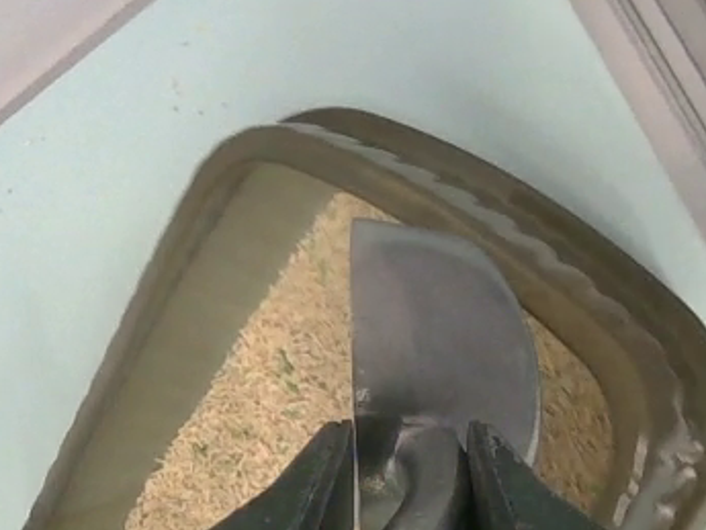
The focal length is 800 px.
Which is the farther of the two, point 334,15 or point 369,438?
point 334,15

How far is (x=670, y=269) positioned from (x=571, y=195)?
2.29 inches

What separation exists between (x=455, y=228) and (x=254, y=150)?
0.092 m

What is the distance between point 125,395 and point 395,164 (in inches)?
6.90

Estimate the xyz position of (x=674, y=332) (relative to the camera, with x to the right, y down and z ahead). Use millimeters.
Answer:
(115, 24, 279)

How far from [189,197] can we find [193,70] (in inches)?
6.85

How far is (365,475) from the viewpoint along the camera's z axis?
0.468 ft

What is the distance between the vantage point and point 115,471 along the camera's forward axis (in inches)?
16.43

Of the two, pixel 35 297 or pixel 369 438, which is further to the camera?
pixel 35 297

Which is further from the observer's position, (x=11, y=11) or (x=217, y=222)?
(x=11, y=11)

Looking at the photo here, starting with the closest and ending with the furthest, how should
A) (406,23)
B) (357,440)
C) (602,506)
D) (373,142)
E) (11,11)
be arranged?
1. (357,440)
2. (602,506)
3. (373,142)
4. (406,23)
5. (11,11)

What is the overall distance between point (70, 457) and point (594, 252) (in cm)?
26.1

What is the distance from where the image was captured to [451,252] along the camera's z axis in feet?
0.599

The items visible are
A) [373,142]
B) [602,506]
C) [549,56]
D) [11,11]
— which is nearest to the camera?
[602,506]

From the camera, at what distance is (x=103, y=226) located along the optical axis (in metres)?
0.508

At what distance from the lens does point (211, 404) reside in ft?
1.465

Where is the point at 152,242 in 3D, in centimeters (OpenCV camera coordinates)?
(-11.8, -1.2, 48.9)

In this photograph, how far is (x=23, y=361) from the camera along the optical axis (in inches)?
20.60

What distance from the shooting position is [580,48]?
38.8cm

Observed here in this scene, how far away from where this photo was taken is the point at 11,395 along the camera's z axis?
52.5 cm

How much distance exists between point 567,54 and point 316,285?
17.0 cm

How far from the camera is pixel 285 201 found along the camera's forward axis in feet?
1.281

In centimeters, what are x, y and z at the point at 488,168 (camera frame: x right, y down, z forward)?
(5.4, -3.8, 32.4)
